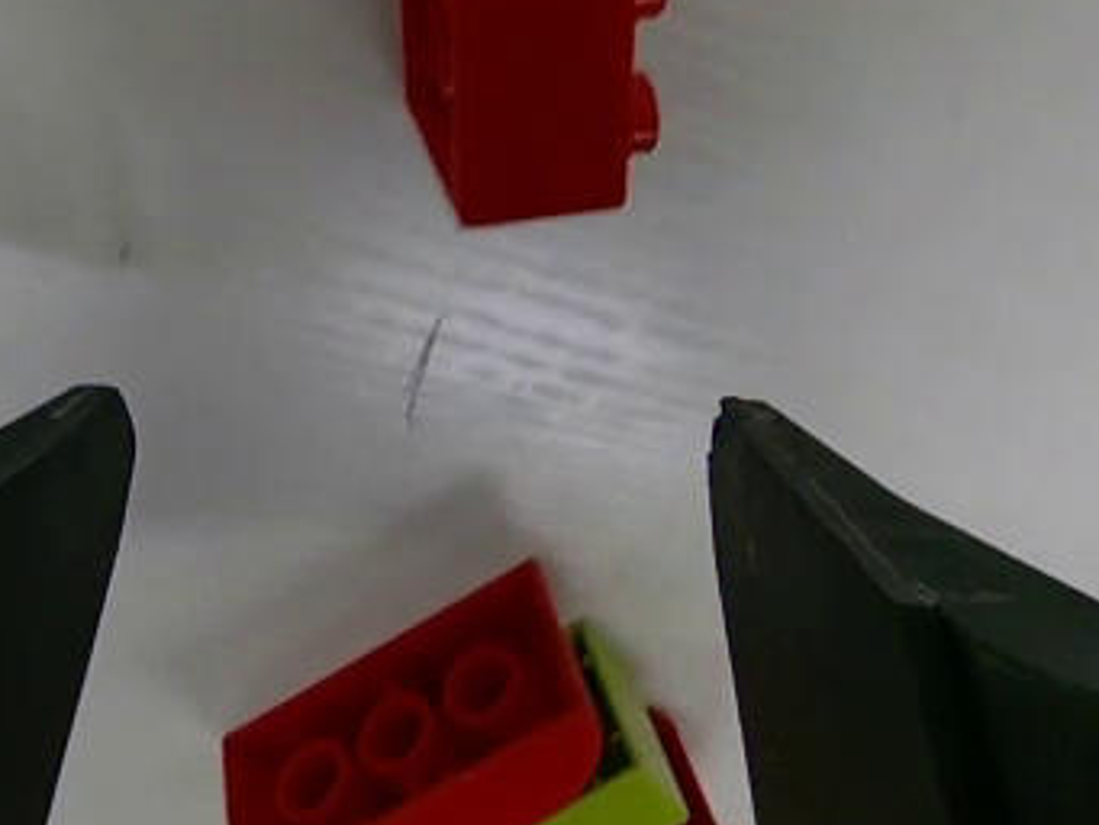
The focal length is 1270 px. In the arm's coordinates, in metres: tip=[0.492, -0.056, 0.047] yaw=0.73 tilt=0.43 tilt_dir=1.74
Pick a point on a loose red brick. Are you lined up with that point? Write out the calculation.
Loose red brick: at (520, 75)
Where the gripper would land: (361, 296)
Error right in the image ~ 0.013 m
Error up in the image ~ 0.042 m
Image right, in the arm's axes = (cos(yaw), sin(yaw)) = (cos(0.73), sin(0.73)) = (0.745, 0.667)
Image up, in the arm's axes = (-sin(yaw), cos(yaw)) = (-0.667, 0.745)
Move = error right * image right + error up * image up = 0.013 * (0.745, 0.667) + 0.042 * (-0.667, 0.745) = (-0.018, 0.040) m
Target = tip + move = (0.492, -0.056) + (-0.018, 0.040) = (0.474, -0.016) m
Length of the move = sqrt((-0.018)**2 + 0.040**2) = 0.044 m
Lined up (within 0.02 m)? 0.044 >= 0.02, so no
